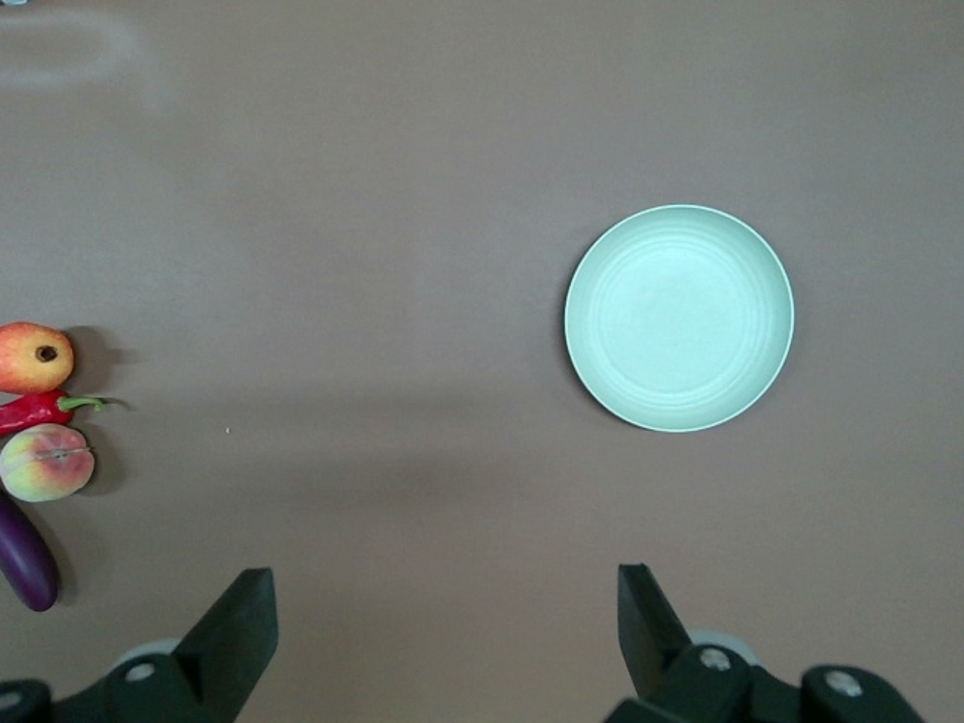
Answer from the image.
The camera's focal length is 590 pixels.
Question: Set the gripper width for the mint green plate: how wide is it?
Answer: about 22.5 centimetres

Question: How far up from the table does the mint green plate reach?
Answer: about 1.7 centimetres

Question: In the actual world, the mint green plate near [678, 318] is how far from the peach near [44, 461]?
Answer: about 65.9 centimetres

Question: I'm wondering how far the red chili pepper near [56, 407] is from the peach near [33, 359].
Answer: about 6.7 centimetres

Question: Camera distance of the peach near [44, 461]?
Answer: about 58.2 centimetres

